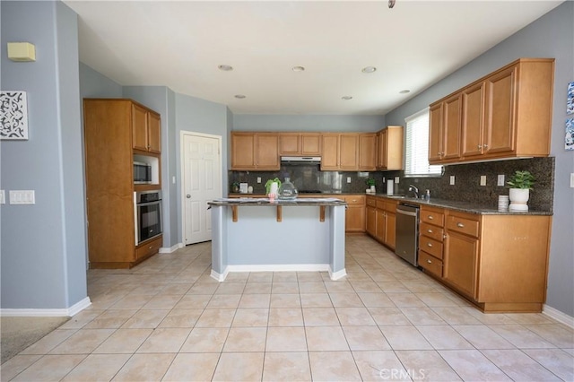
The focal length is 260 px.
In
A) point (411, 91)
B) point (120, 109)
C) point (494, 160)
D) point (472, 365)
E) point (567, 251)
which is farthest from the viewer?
point (411, 91)

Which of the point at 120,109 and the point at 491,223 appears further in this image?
the point at 120,109

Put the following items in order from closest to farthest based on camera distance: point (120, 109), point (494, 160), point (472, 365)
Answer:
point (472, 365) → point (494, 160) → point (120, 109)

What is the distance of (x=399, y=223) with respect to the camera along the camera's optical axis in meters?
3.79

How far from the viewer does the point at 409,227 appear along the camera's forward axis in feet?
11.5

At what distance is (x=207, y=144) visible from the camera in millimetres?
4926

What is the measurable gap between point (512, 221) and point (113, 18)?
13.4 feet

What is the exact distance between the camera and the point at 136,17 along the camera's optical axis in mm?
2363

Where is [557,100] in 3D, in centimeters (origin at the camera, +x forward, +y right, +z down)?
(219, 232, -77)

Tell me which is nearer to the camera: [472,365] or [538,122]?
[472,365]

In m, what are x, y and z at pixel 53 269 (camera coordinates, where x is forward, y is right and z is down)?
(2.22, -2.03, 0.68)

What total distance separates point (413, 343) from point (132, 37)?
12.6ft

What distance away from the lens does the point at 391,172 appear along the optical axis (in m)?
5.59

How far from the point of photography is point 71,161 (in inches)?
90.8

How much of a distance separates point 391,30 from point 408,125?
8.80 ft

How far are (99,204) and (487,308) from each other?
4.55 m

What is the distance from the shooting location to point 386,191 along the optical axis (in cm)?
583

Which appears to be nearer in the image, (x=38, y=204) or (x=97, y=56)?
(x=38, y=204)

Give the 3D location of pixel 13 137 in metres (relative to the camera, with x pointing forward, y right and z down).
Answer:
(2.14, -2.29, -0.45)

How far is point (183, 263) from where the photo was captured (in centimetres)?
372

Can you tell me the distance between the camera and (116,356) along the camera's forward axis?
1759 millimetres

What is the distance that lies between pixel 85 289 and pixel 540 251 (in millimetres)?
4217

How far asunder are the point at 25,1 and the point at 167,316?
2.90m
